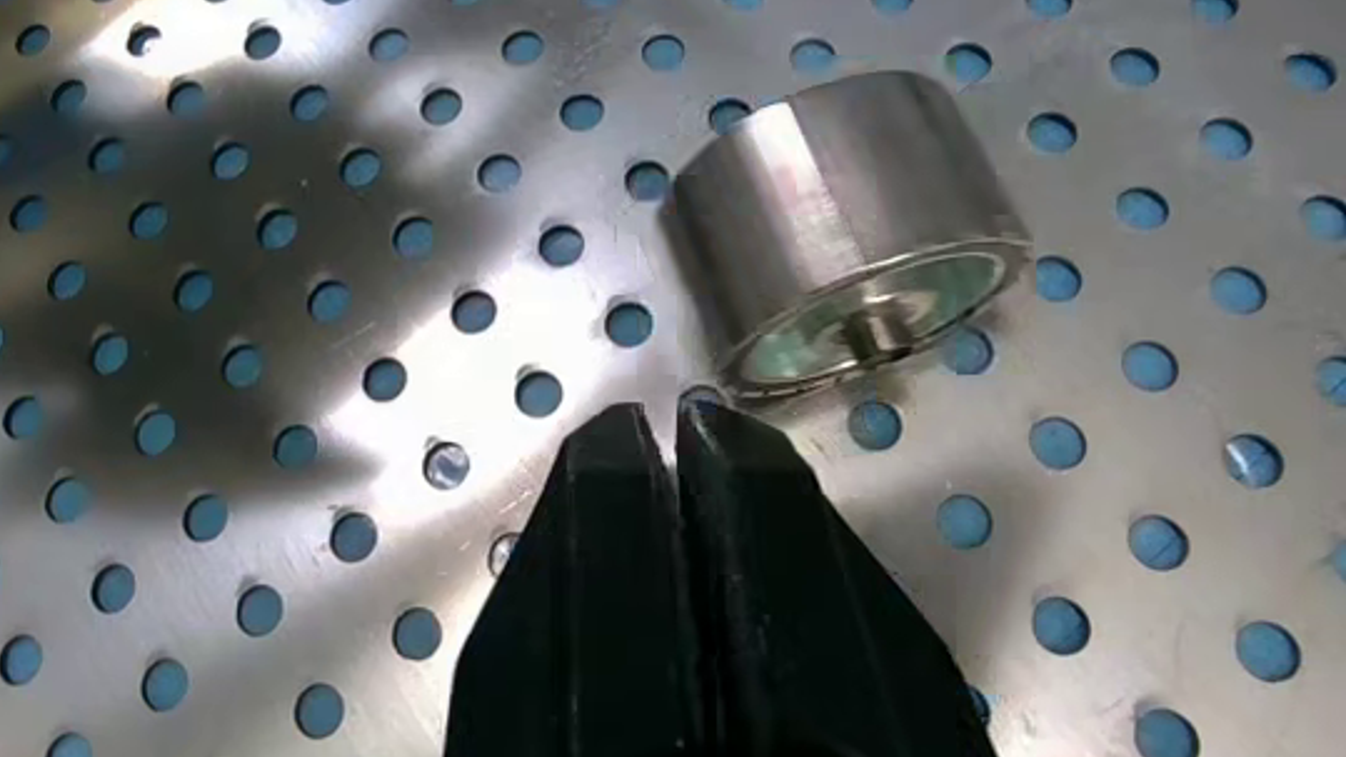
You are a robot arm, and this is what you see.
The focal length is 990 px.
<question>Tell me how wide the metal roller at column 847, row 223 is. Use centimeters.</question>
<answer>Looks like 3.3 cm.</answer>
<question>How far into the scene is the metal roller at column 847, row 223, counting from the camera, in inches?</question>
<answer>The depth is 3.9 in.</answer>
